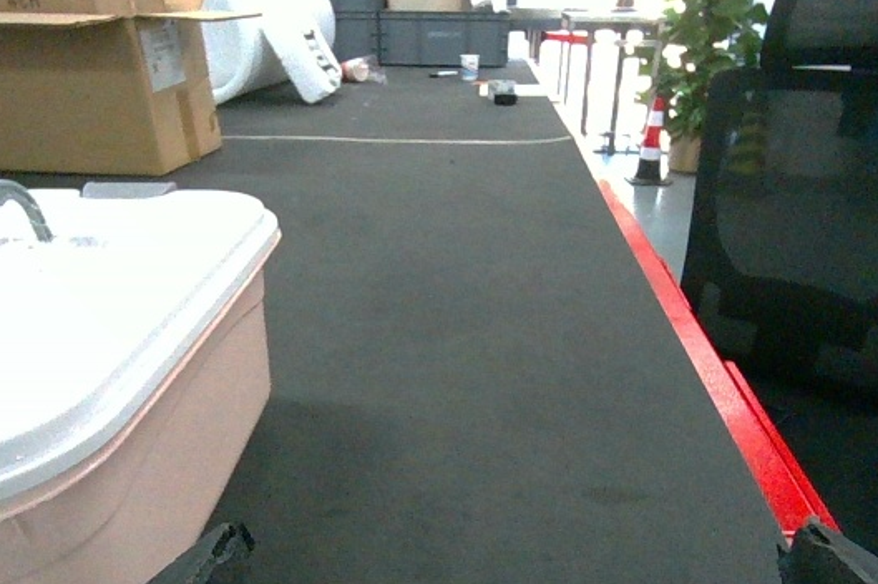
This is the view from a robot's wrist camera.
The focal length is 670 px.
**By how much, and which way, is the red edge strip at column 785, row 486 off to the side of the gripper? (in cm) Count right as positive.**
+21.6

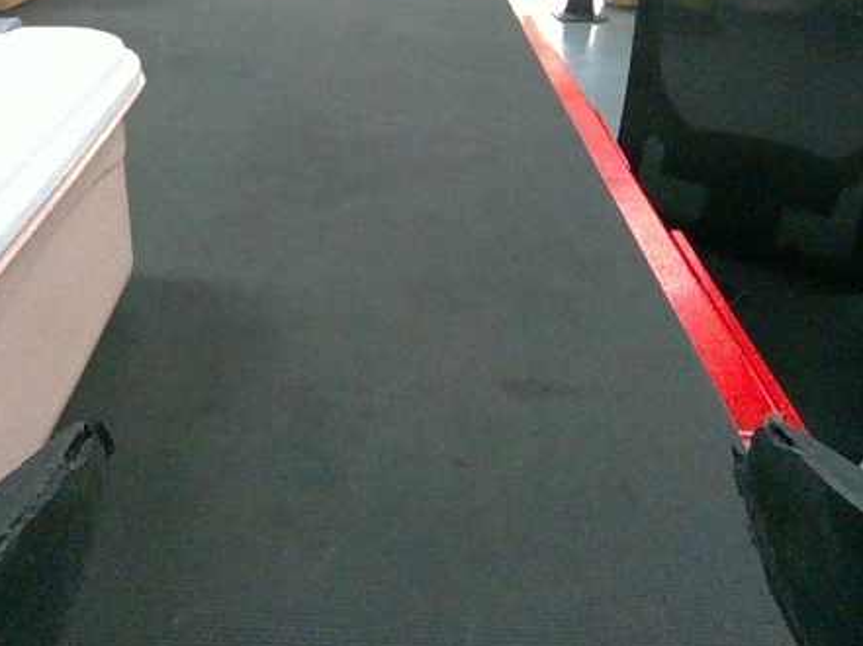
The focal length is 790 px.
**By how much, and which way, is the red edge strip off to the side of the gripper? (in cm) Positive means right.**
+21.6

